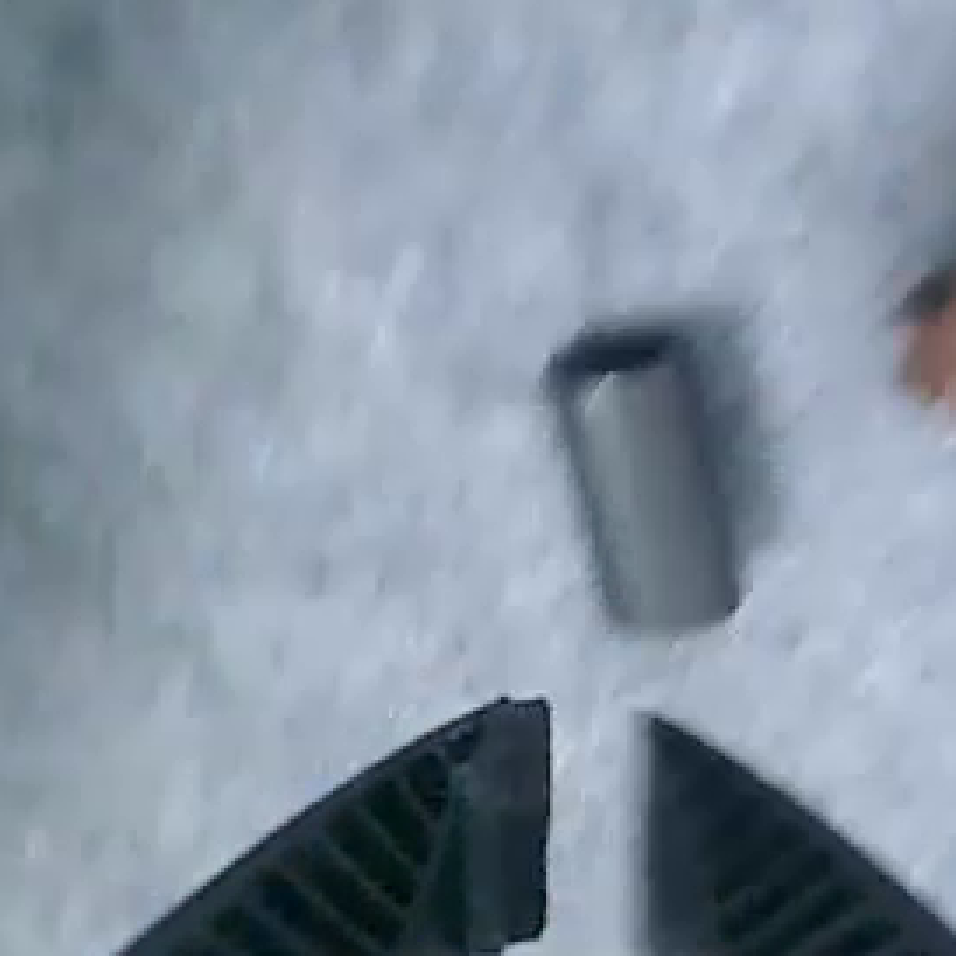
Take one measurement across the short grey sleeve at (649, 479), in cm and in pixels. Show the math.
Real size ≈ 1.6 cm
Edges: (580, 492), (721, 466)
Size in pixels = sqrt((721 - 580)^2 + (492 - 466)^2) = 143 px
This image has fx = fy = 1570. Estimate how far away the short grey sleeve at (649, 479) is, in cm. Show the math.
Depth = focal length * real size / size in pixels = 1570 * 1.6 / 143 = 17.6 cm
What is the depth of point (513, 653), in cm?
20.5
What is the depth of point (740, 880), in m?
0.107
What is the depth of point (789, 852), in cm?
11.0
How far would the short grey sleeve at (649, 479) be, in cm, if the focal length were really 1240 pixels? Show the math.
Depth = focal length * real size / size in pixels = 1240 * 1.6 / 143 = 13.9 cm
